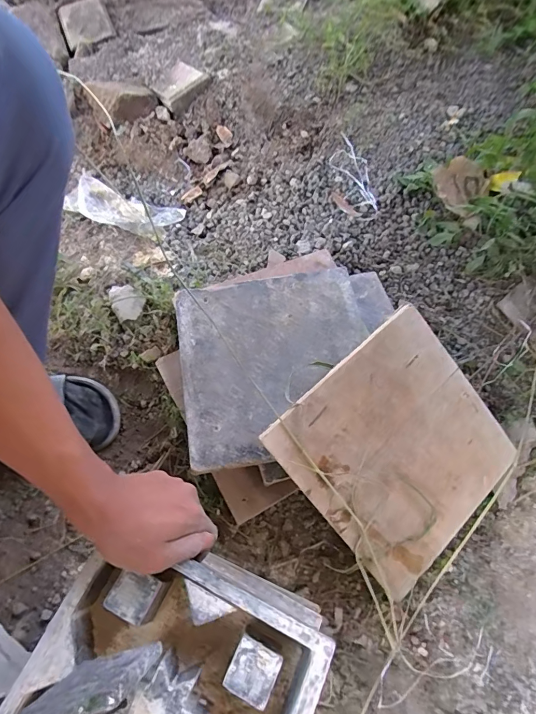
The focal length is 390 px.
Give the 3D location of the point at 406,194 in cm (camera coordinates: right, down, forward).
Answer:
(23.7, -27.7, 66.1)

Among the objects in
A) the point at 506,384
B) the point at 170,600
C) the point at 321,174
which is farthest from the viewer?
the point at 321,174

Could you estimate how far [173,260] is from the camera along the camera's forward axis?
646mm

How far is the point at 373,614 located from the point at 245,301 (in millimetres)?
415

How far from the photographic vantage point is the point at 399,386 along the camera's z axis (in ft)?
1.475

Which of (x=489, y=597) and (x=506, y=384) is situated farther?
(x=506, y=384)

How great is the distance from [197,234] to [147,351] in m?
0.240

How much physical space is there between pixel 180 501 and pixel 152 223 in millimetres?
503

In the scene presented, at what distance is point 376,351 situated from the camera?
0.445 meters

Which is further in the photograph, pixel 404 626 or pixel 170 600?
pixel 404 626

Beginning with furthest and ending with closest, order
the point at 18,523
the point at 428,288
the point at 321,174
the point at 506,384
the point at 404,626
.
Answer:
the point at 321,174, the point at 428,288, the point at 506,384, the point at 18,523, the point at 404,626

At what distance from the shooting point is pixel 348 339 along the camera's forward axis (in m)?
0.513

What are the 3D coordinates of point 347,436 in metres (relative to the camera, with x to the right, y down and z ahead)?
(0.089, 0.088, 0.433)

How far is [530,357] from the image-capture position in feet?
1.811

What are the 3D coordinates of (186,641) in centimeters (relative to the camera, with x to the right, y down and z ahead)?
(-7.7, 27.2, 37.0)

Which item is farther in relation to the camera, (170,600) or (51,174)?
(170,600)

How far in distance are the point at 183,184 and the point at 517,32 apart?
2.517ft

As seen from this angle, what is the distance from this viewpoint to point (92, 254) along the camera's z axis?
2.105 feet

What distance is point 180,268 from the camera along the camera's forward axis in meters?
0.634

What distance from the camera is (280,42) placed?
0.813 meters

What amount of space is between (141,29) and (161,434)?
0.900 meters

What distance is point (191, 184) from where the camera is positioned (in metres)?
0.731

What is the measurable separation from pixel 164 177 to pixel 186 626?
724mm
